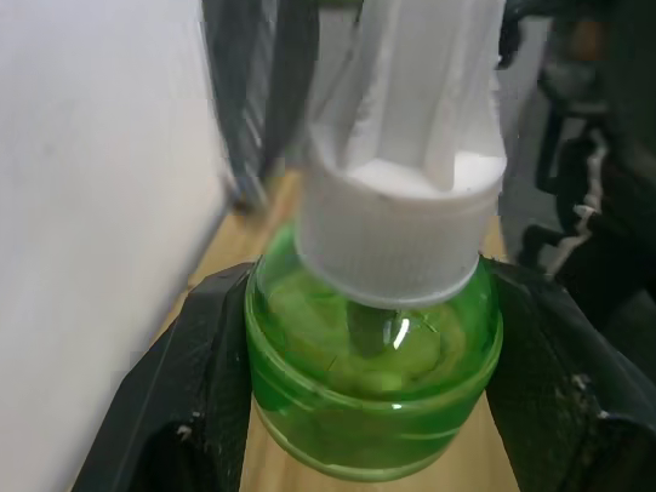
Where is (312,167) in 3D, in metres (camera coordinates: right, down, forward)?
(-0.002, -0.010, 0.061)

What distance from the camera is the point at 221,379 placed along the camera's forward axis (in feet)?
0.206

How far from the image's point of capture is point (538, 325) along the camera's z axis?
6.9cm

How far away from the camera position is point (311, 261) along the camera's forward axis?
0.217 feet

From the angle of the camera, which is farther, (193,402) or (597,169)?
(597,169)

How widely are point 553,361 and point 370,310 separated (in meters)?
0.025

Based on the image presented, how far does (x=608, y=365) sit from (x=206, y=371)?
0.052 metres

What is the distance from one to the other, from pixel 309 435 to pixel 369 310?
0.024 meters

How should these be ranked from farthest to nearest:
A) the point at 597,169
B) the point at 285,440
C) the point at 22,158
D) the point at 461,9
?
the point at 597,169 > the point at 22,158 > the point at 285,440 > the point at 461,9

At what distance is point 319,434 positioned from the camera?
0.073 meters

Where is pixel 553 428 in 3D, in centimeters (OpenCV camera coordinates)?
(3.1, 2.5, 6.5)

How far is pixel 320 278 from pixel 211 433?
0.024 m

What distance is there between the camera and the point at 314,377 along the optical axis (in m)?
0.068

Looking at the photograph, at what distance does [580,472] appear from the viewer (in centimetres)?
6.2

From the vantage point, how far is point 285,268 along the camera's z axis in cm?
7.0

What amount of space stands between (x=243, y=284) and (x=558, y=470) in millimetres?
52

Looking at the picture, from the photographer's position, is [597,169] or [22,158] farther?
[597,169]

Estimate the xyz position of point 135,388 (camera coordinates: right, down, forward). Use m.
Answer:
(-0.025, 0.019, 0.063)

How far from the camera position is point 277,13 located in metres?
0.065

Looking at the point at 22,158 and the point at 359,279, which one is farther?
the point at 22,158

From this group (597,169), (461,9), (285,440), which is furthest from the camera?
(597,169)

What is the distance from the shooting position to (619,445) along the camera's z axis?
2.31 inches
